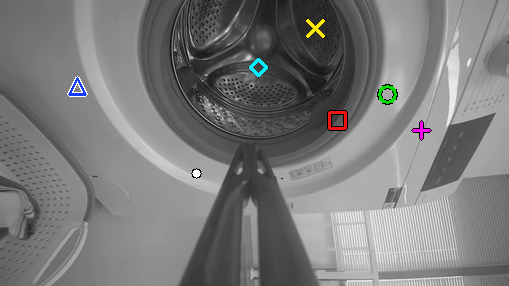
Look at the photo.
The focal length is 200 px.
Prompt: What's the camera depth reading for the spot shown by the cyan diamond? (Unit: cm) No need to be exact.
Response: About 70 cm.

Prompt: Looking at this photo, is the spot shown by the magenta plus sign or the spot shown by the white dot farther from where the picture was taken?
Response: The spot shown by the white dot.

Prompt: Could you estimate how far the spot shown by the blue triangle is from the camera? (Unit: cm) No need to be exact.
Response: About 30 cm.

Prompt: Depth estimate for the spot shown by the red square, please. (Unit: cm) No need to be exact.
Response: About 31 cm.

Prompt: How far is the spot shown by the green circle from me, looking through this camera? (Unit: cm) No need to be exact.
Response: About 28 cm.

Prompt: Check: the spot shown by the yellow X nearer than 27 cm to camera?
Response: No.

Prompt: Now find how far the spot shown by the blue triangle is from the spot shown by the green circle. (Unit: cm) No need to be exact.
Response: About 48 cm.

